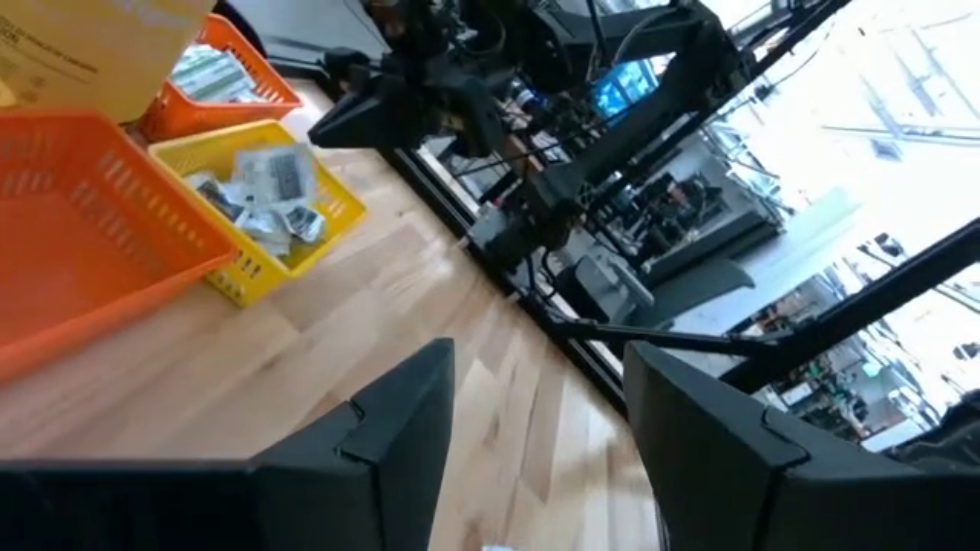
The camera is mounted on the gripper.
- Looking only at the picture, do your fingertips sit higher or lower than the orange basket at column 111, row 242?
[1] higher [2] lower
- 2
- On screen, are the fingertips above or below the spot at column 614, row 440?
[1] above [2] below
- 1
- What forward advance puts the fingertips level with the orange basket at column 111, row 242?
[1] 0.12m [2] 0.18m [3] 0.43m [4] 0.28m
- 2
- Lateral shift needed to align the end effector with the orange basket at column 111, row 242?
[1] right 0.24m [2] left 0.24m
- 2
